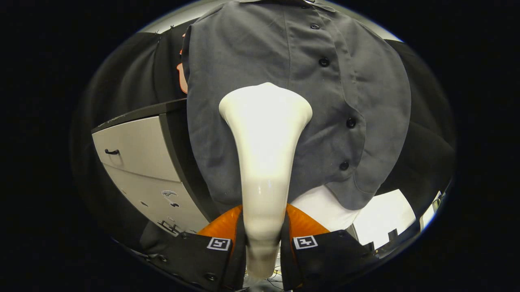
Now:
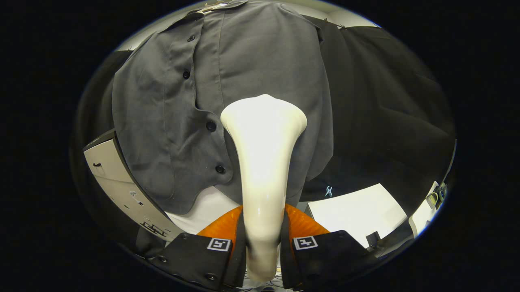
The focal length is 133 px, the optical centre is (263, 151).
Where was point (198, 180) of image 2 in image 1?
[315, 178]
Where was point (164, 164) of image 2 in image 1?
hidden
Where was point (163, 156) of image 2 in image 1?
hidden
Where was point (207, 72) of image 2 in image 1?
[349, 71]
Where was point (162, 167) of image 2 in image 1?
hidden
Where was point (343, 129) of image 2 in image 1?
hidden
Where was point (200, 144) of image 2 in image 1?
[338, 139]
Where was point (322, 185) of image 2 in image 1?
hidden
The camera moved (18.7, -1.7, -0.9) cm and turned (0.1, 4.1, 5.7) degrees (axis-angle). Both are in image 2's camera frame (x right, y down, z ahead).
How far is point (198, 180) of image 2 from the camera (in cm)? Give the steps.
Match in image 1: (315, 178)
Lens distortion: too large to triangulate
Estimated depth: about 21.0 cm
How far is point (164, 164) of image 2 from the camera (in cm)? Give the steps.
Match in image 1: hidden, so can't triangulate
Estimated depth: about 20.2 cm
